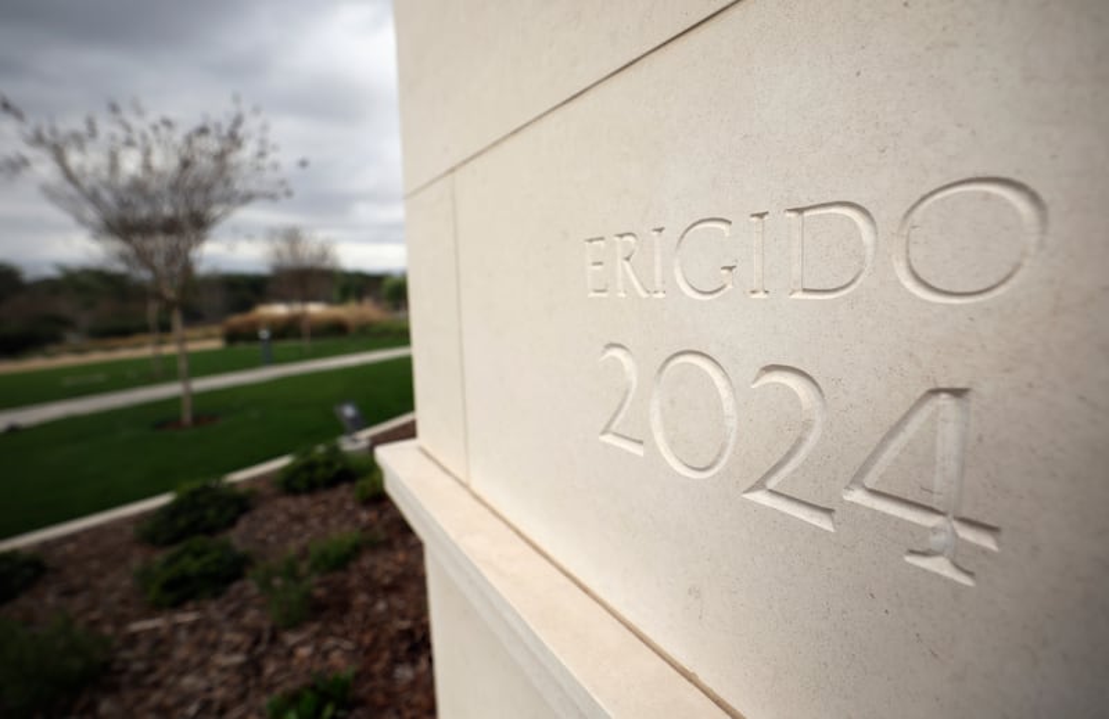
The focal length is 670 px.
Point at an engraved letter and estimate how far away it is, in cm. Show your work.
Location: (977, 184)
Endpoints: (897, 276), (1041, 200)
Apparent span = sqrt((1041 - 897)^2 + (276 - 200)^2) = 163 px
Actual span ≈ 9.2 cm
Distance = focal length * actual span / apparent span = 670 * 9.2 / 163 = 37.8 cm
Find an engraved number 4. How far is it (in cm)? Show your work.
Location: (941, 484)
Endpoints: (917, 401), (943, 575)
Apparent span = sqrt((943 - 917)^2 + (575 - 401)^2) = 176 px
Actual span ≈ 10.8 cm
Distance = focal length * actual span / apparent span = 670 * 10.8 / 176 = 41.1 cm
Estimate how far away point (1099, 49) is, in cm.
35.2
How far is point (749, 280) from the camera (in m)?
0.50
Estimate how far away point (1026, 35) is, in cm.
36.9
